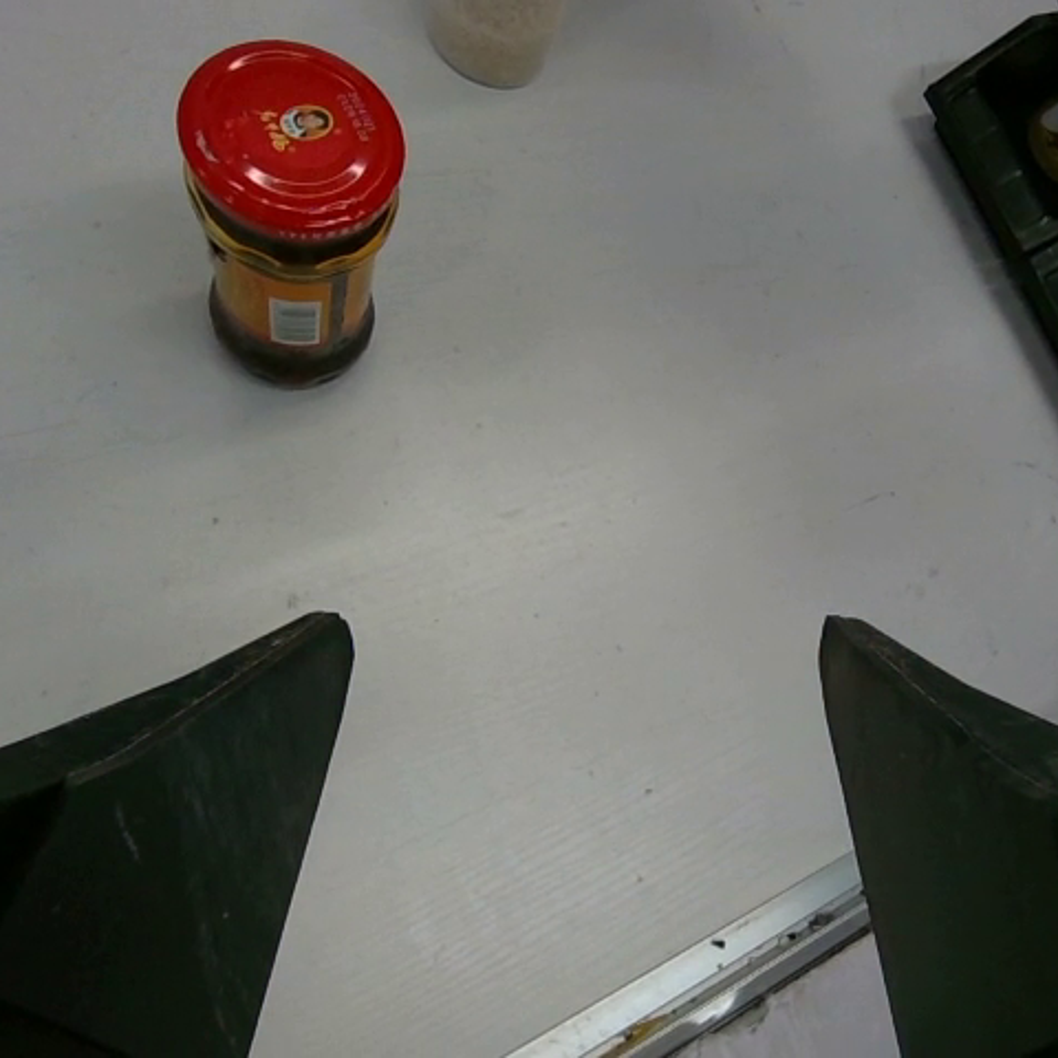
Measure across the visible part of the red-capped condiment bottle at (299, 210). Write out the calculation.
True size ≈ 6.1 cm
Edges: (206, 227), (397, 193)
Size in the image = √((397 - 206)² + (227 - 193)²) = 194 px
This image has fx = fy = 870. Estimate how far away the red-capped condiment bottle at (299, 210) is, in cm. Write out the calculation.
Depth = focal length × true size / size in the image = 870 × 6.1 / 194 = 27.4 cm
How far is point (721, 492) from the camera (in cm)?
43.8
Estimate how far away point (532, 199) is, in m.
0.441
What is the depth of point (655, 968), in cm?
37.3
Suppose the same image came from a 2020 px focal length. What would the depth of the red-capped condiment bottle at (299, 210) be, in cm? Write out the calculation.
Depth = focal length × true size / size in the image = 2020 × 6.1 / 194 = 63.5 cm
